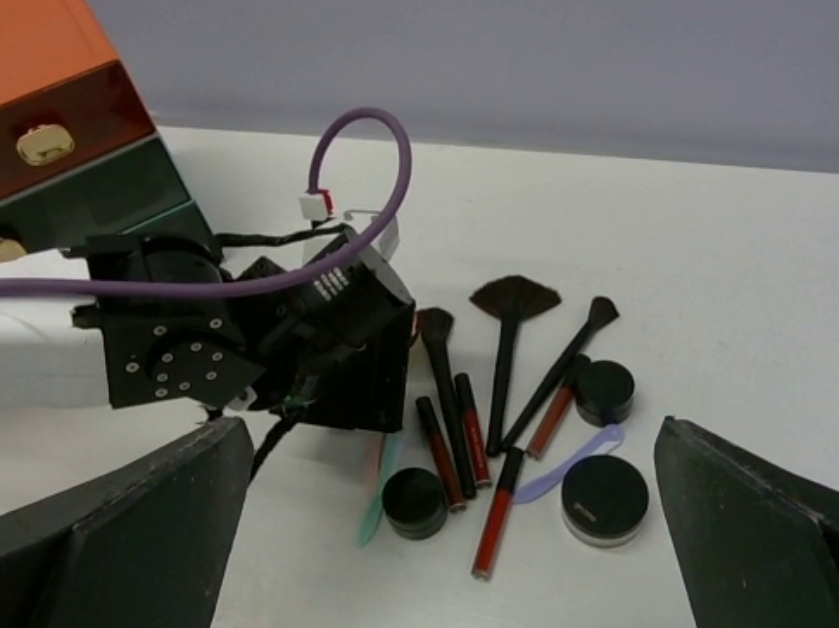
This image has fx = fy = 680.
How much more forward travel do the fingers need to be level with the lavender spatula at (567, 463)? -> 0.189 m
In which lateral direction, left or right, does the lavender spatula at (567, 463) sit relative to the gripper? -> right
